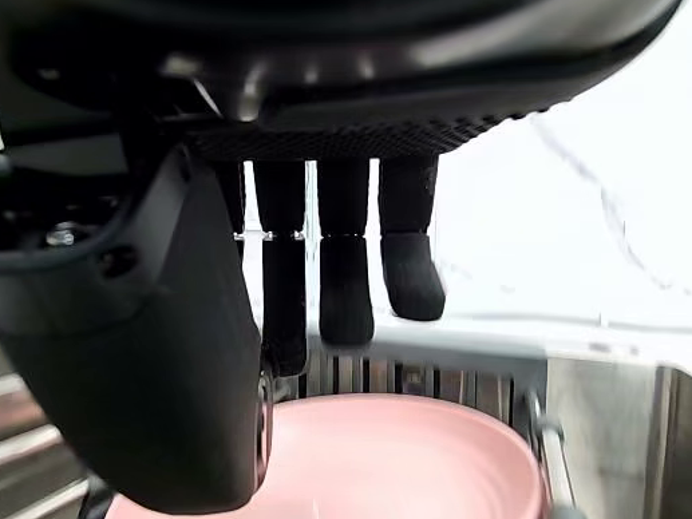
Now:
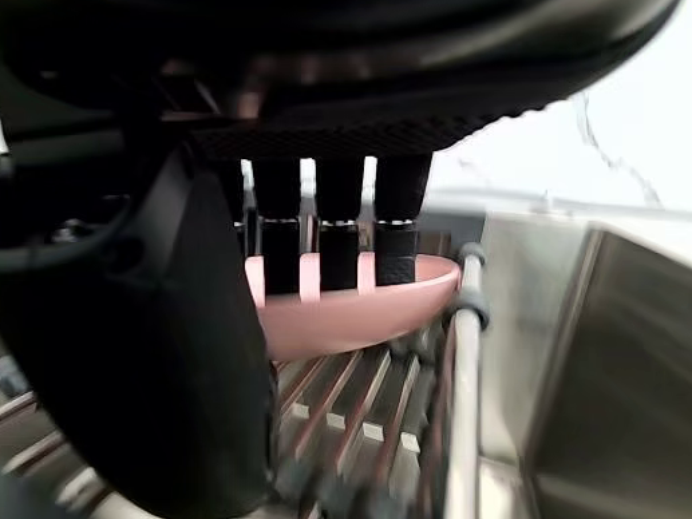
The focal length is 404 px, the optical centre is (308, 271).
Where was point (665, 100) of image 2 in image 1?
out of view
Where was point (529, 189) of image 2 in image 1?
[581, 314]
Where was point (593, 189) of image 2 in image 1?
[648, 310]
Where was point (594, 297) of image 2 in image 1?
[681, 444]
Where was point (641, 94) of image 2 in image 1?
[677, 217]
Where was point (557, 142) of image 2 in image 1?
[600, 265]
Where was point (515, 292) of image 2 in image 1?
[592, 436]
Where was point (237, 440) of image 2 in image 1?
on the gripper
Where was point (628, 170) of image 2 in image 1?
[681, 290]
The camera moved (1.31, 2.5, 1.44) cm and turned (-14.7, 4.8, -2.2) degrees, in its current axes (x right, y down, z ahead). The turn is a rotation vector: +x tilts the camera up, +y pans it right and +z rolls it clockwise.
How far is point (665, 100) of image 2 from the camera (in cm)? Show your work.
Match in image 1: out of view, so can't triangulate
Depth: about 34.3 cm
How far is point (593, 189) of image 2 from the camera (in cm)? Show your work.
Match in image 1: (648, 310)
Lens distortion: small
Without the rotation = (648, 310) rotated by (14.7, -4.8, 2.2) degrees = (595, 218)
Disparity in y = 218 - 189 = 29 px
Pixels from centre = 218 - 271 = -53 px
Depth = (focal length * move down - pixels from centre * move ahead) / disparity = (404 * 2.5 - (-53) * 1.44) / 29 = (1010 - (-76.32)) / 29 = 1086.32 / 29 = 37.5 cm
